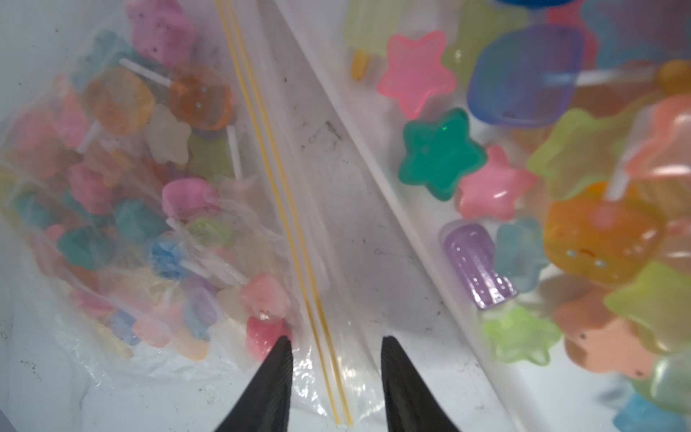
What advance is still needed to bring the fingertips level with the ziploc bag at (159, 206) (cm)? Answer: About 3.2 cm.
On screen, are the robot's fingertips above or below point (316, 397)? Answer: Above.
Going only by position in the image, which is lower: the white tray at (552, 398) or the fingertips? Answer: The white tray at (552, 398).
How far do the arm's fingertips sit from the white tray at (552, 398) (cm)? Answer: About 8.0 cm.
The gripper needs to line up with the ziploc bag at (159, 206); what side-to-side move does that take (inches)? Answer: Left by 3.1 in.
